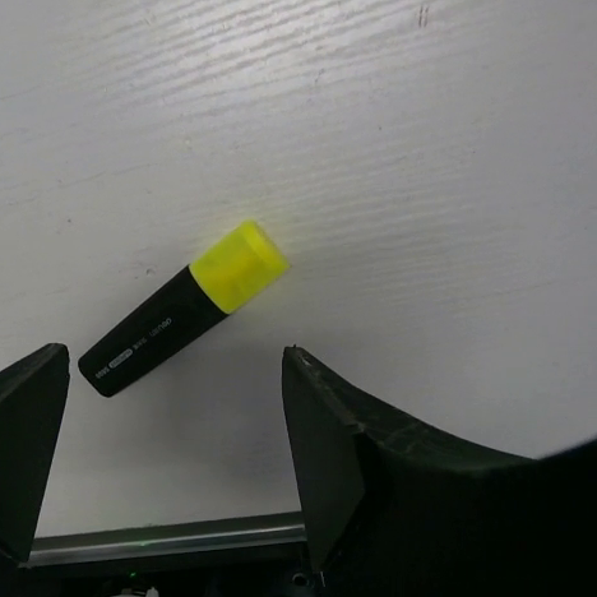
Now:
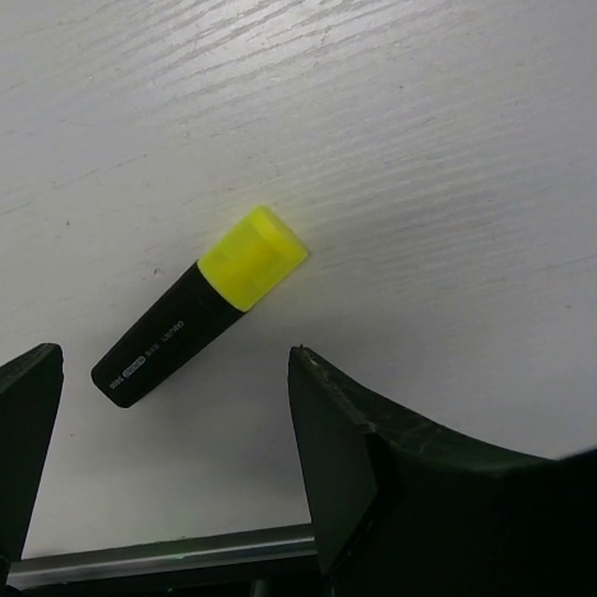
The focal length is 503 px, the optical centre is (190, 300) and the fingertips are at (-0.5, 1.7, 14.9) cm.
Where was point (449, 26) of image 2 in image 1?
[423, 81]
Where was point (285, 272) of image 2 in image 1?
[267, 281]
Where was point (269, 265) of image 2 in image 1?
[254, 274]
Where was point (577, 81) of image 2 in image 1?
[522, 139]
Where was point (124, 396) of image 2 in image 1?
[108, 385]
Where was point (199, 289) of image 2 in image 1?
[189, 290]
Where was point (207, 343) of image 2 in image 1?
[191, 340]
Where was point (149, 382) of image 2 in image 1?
[134, 373]
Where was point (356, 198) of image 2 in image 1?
[334, 220]
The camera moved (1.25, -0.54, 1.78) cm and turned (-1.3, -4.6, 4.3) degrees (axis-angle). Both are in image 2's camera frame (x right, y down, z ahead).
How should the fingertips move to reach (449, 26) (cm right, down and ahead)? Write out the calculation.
Same point in image 1: (423, 81)
Lens distortion: small
Without the rotation = (423, 81) rotated by (1.3, 4.6, -4.3) degrees = (458, 39)
Shift in y = 39 − 26 = 13 px
Pixels from centre = 39 − 300 = -261 px
Depth = (focal length × move down − pixels from centre × move ahead) ÷ shift = (503 × (-0.54) − (-261) × 1.78) ÷ 13 = (-271.62 − (-464.58)) ÷ 13 = 192.96 ÷ 13 = 14.8 cm
Right of the camera ≈ 7.7 cm
Down from the camera ≈ -8.2 cm
From the fingertips = (right, down, depth) − fingertips = (7.7, -8.2, 14.8) − (-0.5, 1.7, 14.9) = (8.2, -9.9, -0.1) cm
Between the fingers? no
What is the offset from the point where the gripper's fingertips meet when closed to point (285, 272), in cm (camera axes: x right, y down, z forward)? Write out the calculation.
Same point in image 1: (267, 281)
Lens distortion: small
Without the rotation = (267, 281) rotated by (1.3, 4.6, -4.3) degrees = (307, 262)
Shift in x = 307 − 285 = 22 px
Pixels from centre = 307 − 190 = 117 px
Depth = (focal length × move right − pixels from centre × move ahead) ÷ shift = (503 × 1.25 − 117 × 1.78) ÷ 22 = (628.75 − 208.26) ÷ 22 = 420.49 ÷ 22 = 19.1 cm
Right of the camera = (x − centre x) × depth ÷ focal length = (285 − 190) × 19.1 ÷ 503 = 3.6 cm
Down from the camera = (y − centre y) × depth ÷ focal length = (272 − 300) × 19.1 ÷ 503 = -1.1 cm
From the fingertips = (right, down, depth) − fingertips = (3.6, -1.1, 19.1) − (-0.5, 1.7, 14.9) = (4.1, -2.8, 4.2) cm
Between the fingers? no
